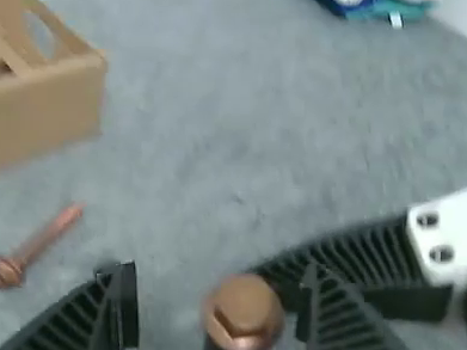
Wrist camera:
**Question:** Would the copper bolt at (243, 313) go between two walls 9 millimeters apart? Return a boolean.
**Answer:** false

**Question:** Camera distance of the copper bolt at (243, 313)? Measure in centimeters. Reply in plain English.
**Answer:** From where the picture was taken, the copper bolt at (243, 313) is about 13.8 centimeters away.

